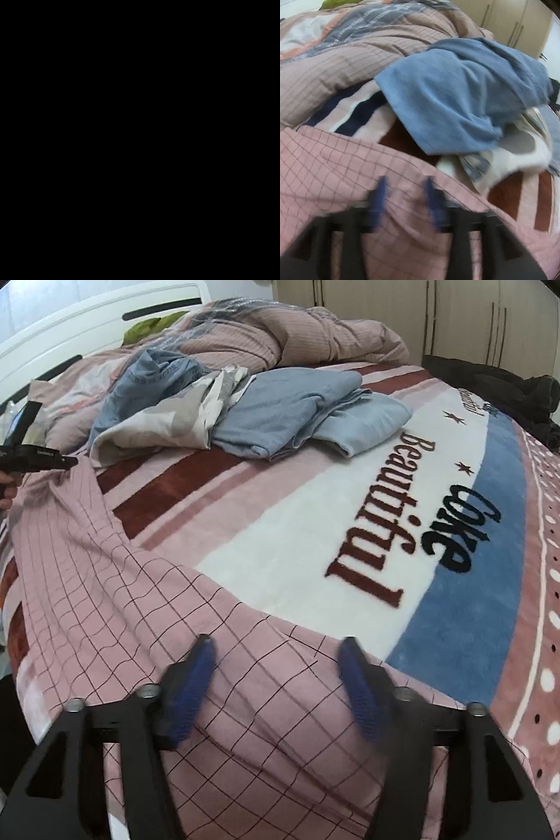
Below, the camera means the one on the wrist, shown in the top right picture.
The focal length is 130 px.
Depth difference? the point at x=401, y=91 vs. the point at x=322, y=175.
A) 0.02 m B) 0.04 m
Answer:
B
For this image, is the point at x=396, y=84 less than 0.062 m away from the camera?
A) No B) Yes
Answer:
A
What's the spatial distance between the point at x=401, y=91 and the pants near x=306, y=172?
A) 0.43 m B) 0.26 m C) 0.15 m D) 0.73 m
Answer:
C
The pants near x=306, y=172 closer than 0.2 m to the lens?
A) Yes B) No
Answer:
A
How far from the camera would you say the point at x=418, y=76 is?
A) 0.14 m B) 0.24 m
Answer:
A
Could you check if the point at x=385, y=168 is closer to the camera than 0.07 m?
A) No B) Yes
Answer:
A
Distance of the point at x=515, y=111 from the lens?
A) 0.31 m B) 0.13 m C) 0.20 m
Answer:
B
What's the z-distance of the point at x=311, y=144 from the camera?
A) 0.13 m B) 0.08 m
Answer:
A
